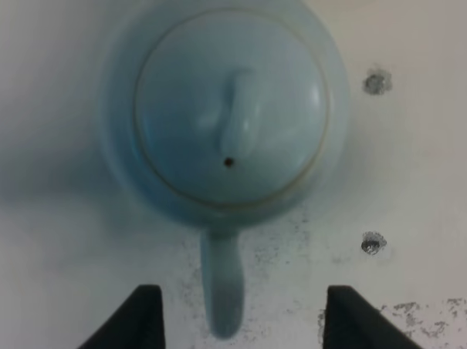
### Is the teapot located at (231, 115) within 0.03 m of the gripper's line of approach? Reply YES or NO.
NO

